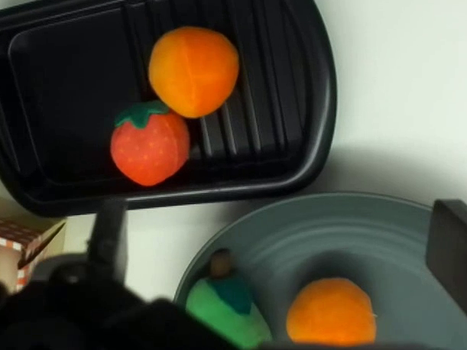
**How wide does the hand have to open to take the orange ball located at (193, 66) (centimetres)? No need to be exact.**
5 cm

**To grasp the strawberry toy located at (150, 138), what opening width is needed (centimetres)? No need to be exact.**
5 cm

**What's the depth to the pear plush toy located at (221, 304) (centimetres)? No need to be exact.**
36 cm

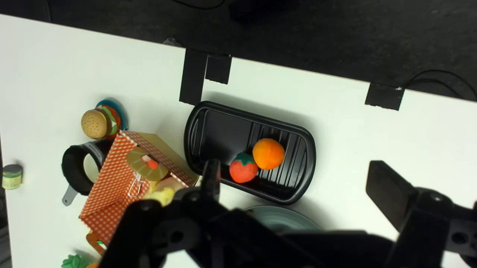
**What's the depth to the strawberry toy (centimetres)? No need to be exact.**
49 cm

